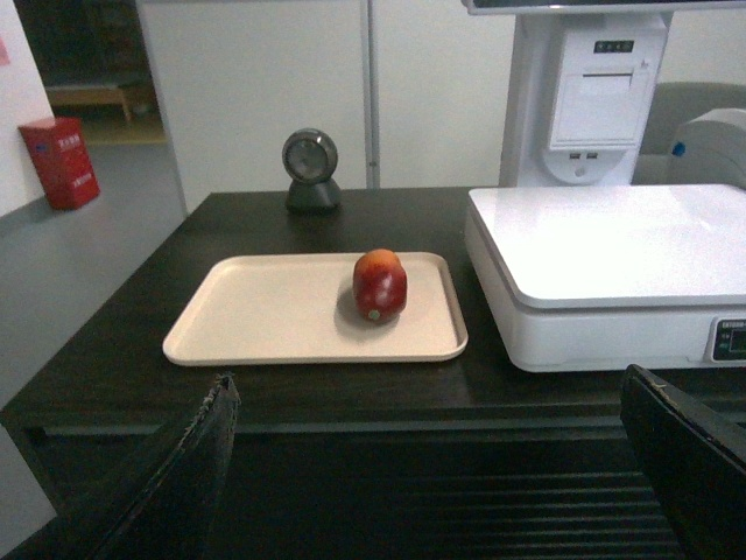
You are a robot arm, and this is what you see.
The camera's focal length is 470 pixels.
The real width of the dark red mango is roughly fifty-eight millimetres.
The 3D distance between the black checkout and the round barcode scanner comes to four hundred ninety millimetres.
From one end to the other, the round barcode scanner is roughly one hundred thirty-five millimetres.
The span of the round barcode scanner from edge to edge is eighty-three millimetres.
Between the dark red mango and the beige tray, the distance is one hundred forty-three millimetres.
